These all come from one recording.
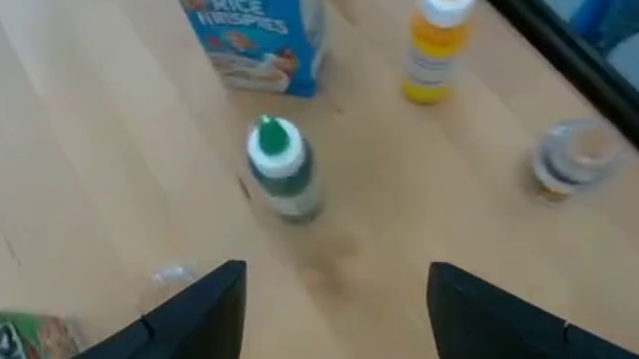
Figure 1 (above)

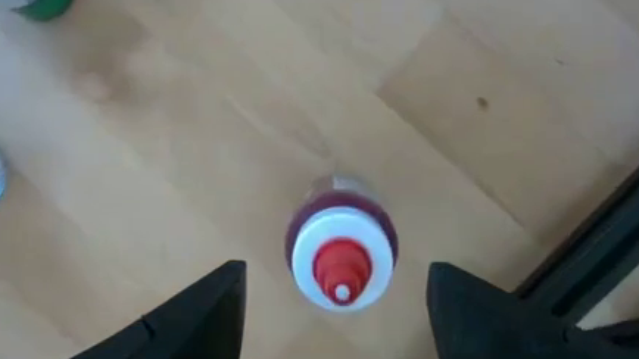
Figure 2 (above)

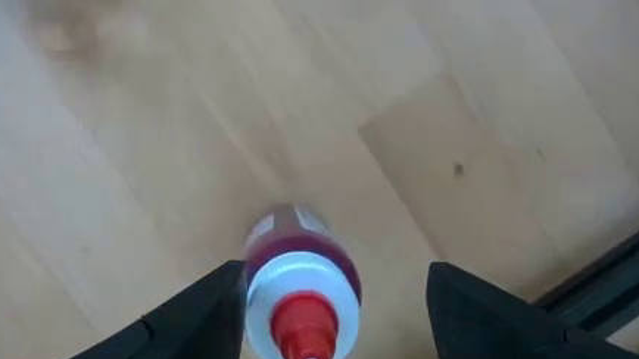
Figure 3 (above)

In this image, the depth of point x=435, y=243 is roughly 21cm.
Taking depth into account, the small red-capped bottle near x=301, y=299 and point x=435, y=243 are 12cm apart.
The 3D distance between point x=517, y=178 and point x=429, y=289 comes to 13cm.
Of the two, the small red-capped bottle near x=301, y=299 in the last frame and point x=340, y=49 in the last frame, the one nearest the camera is the small red-capped bottle near x=301, y=299 in the last frame.
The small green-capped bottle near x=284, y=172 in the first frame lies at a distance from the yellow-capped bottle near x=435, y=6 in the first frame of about 12cm.
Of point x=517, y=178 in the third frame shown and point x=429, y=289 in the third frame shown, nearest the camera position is point x=429, y=289 in the third frame shown.
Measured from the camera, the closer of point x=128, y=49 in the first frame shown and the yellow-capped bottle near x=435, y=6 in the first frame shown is the yellow-capped bottle near x=435, y=6 in the first frame shown.
